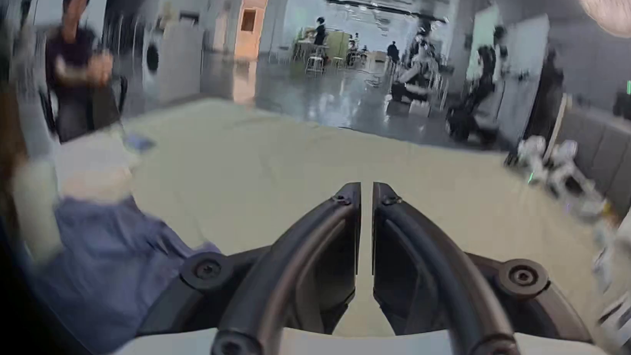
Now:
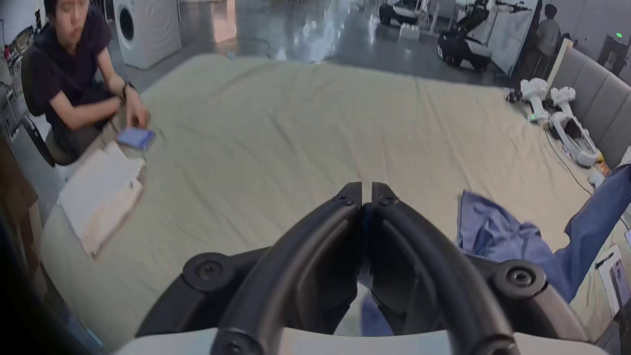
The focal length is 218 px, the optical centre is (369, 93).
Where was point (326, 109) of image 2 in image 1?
[315, 158]
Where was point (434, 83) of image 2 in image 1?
[428, 147]
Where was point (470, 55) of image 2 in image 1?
[477, 129]
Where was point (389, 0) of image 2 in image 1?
[401, 77]
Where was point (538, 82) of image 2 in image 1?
[537, 141]
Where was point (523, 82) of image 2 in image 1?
[521, 143]
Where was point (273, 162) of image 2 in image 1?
[255, 190]
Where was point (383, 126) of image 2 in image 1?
[367, 178]
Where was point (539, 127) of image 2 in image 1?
[537, 188]
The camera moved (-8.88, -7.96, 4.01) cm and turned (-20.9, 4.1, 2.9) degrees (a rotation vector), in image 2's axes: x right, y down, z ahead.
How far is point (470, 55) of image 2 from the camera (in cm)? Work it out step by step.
In image 1: (477, 129)
Lens distortion: too large to triangulate
Depth ≈ 244.9 cm
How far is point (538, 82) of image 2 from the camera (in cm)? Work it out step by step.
In image 1: (537, 141)
Lens distortion: too large to triangulate
Depth ≈ 80.5 cm
